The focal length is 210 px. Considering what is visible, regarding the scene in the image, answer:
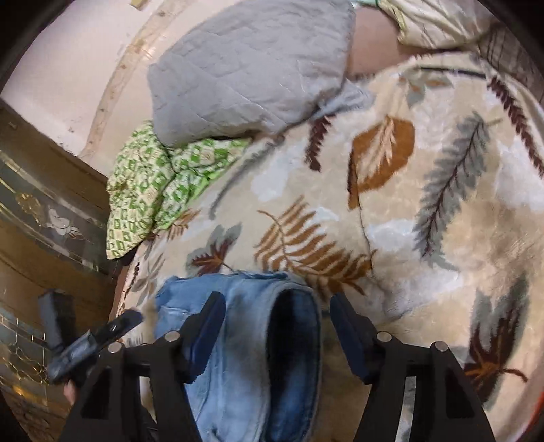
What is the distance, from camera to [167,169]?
497 mm

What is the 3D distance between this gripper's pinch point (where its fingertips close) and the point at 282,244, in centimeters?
13.2

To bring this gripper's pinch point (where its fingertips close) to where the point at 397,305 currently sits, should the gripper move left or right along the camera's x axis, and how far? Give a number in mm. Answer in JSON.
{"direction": "right", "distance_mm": 91}

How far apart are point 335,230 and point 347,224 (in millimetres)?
15

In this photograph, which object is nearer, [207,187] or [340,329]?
[340,329]

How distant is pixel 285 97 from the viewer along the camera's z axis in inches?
11.48

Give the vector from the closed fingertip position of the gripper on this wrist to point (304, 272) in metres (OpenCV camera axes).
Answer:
(0.030, -0.003, 0.088)

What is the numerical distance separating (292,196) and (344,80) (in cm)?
28.6

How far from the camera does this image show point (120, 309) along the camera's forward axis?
0.466 metres

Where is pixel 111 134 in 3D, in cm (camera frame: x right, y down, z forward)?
(-90.6, -58.3, 77.9)

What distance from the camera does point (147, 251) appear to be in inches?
22.03

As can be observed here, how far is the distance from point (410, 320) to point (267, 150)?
36.6cm

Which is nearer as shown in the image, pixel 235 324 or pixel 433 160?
pixel 235 324

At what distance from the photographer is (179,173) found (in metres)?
0.523

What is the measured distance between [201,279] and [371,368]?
0.162 m

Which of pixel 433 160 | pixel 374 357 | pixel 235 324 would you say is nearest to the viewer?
pixel 374 357

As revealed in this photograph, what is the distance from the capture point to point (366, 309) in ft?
0.529

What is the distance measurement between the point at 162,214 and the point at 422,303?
615 millimetres

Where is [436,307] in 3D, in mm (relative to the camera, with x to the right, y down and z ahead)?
(113, 47, 109)

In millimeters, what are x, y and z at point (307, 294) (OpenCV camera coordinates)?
(24, 40, 148)

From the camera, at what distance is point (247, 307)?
13.6 centimetres

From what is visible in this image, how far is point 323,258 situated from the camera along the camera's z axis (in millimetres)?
212

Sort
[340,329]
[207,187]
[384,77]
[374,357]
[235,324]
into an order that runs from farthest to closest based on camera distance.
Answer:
[207,187]
[384,77]
[235,324]
[340,329]
[374,357]

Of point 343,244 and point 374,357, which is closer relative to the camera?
point 374,357

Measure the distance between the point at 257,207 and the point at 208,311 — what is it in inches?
9.40

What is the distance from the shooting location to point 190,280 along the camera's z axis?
0.196 metres

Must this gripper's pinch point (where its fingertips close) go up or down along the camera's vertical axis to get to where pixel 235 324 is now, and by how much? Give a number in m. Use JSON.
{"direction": "down", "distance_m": 0.022}
